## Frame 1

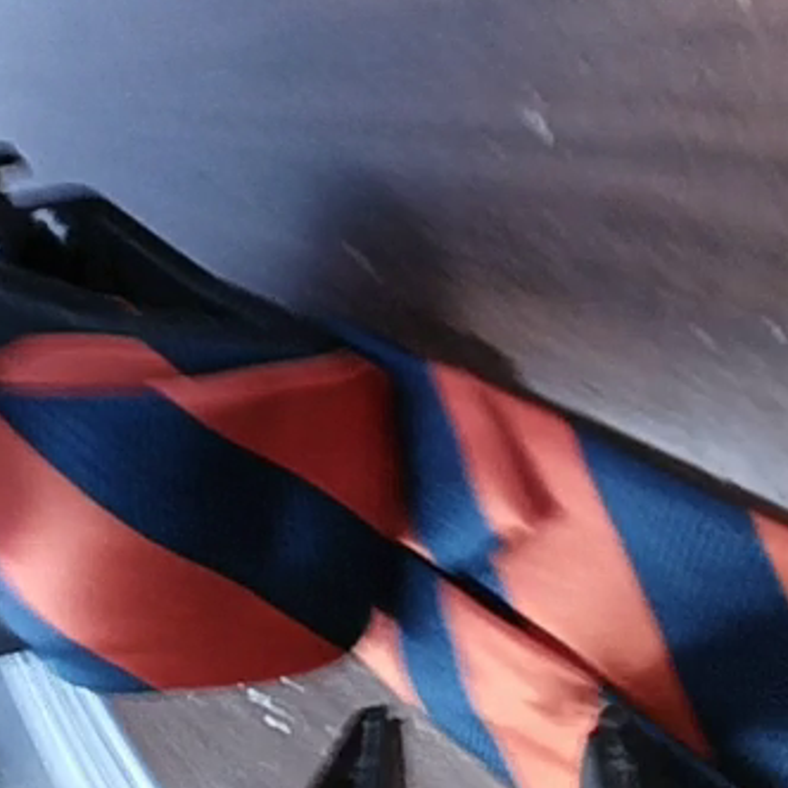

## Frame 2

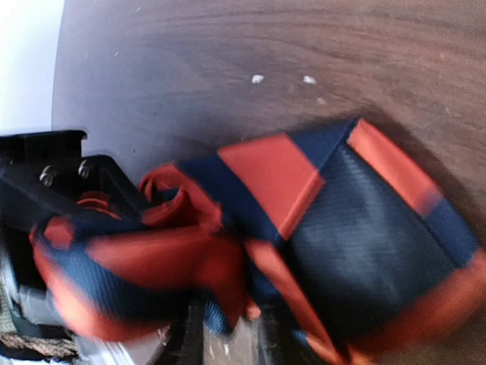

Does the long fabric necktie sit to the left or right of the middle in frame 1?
left
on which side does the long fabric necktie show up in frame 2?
right
